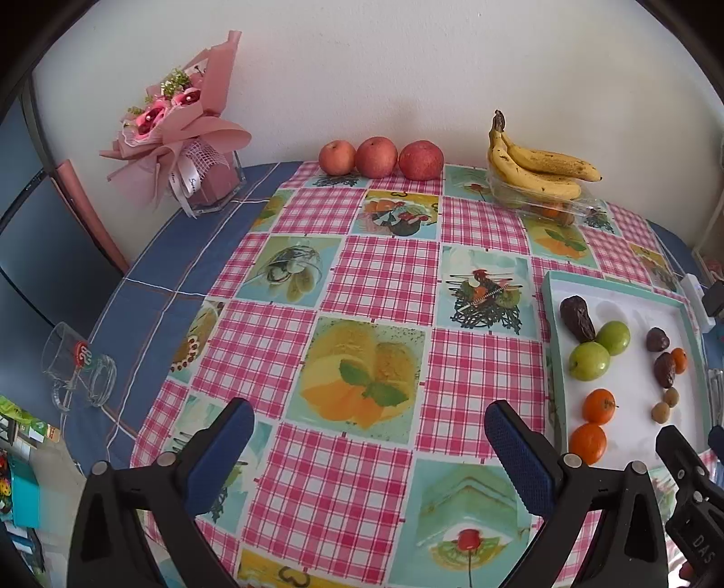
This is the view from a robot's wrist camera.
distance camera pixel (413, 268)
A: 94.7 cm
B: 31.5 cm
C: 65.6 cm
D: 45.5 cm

B: 31.5 cm

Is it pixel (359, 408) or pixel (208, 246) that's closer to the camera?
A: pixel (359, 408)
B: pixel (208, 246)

A: pixel (359, 408)

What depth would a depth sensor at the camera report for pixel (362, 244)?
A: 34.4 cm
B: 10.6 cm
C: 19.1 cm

A: 34.4 cm

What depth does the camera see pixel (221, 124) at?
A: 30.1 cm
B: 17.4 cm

A: 30.1 cm

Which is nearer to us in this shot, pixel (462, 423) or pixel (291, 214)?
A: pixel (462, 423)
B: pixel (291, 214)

A: pixel (462, 423)

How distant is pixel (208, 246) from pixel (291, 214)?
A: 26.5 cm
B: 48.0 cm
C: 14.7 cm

C: 14.7 cm

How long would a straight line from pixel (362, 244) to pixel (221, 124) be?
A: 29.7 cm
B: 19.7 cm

A: 29.7 cm

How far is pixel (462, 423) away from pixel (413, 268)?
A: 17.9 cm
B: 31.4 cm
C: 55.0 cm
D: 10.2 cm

A: 17.9 cm

